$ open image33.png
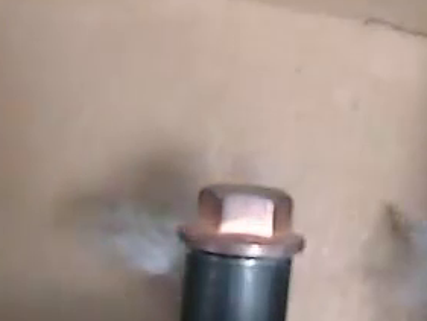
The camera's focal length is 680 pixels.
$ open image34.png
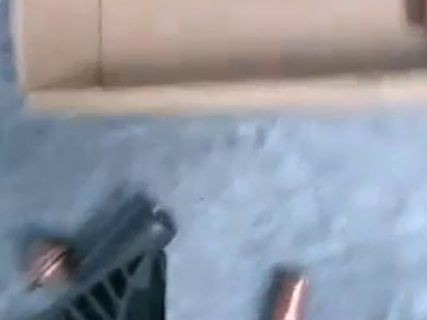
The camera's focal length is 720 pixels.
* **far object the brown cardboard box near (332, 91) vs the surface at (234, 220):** The surface at (234, 220).
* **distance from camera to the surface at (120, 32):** 241 mm.
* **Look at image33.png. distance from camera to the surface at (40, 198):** 167 mm.
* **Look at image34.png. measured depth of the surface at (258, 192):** 230 mm.
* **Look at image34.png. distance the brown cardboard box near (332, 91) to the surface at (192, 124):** 73 mm.
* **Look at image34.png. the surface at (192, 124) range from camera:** 237 mm.
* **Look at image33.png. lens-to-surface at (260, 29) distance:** 177 mm.
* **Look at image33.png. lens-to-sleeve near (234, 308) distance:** 111 mm.
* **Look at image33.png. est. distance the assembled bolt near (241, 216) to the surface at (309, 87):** 68 mm.
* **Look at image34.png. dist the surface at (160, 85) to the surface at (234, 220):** 51 mm.
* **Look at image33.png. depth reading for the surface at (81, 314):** 156 mm.
